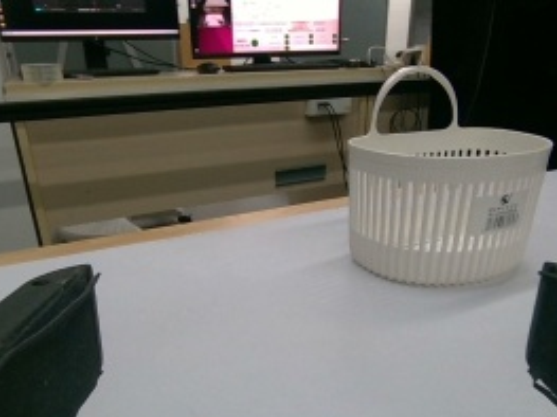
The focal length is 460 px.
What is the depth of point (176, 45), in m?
1.798
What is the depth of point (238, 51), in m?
1.768
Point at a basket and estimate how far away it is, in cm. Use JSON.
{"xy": [445, 185], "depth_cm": 31.5}
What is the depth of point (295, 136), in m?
1.623
